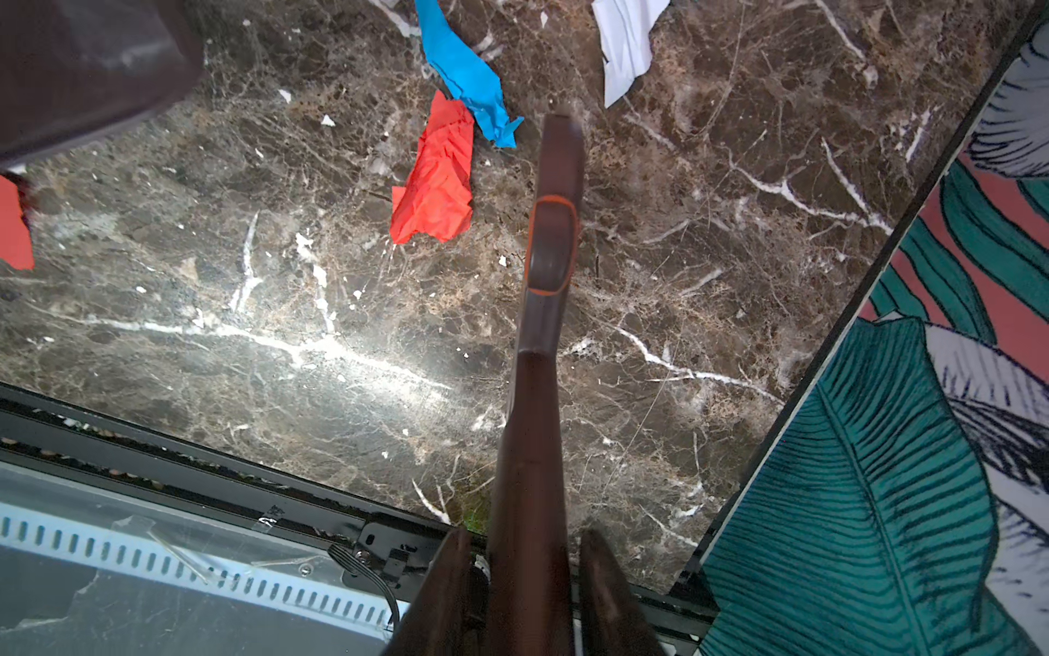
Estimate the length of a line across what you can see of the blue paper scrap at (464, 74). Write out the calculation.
True size ≈ 2.8 cm
Opposite edges: (448, 87), (482, 60)
Apparent size = √((482 - 448)² + (87 - 60)²) = 43 px
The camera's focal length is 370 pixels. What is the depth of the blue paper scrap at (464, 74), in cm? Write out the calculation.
Distance from the camera = focal length × true size / apparent size = 370 × 2.8 / 43 = 24.1 cm
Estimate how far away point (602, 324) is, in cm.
32.0
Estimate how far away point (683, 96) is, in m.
0.28
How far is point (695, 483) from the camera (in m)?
0.38
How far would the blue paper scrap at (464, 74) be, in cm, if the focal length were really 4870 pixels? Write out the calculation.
Distance from the camera = focal length × true size / apparent size = 4870 × 2.8 / 43 = 317.1 cm
